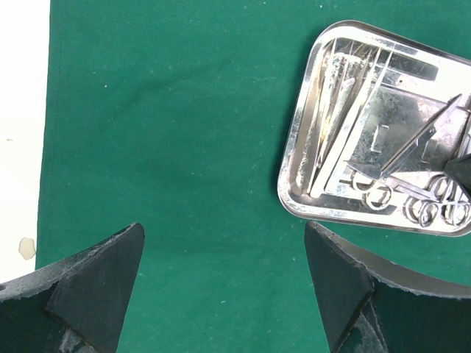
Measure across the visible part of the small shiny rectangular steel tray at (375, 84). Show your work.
True span: about 17.3 cm
Opposite edges: (372, 225), (395, 34)
Span in pixels = sqrt((395 - 372)^2 + (225 - 34)^2) = 192 px
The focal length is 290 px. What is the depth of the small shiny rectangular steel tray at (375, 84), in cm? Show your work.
Distance from the camera = focal length * true span / span in pixels = 290 * 17.3 / 192 = 26.1 cm
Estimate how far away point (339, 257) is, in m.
0.10
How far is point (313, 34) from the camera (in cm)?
22.5
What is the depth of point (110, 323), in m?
0.11
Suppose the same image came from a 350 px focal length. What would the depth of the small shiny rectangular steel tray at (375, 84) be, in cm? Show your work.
Distance from the camera = focal length * true span / span in pixels = 350 * 17.3 / 192 = 31.5 cm
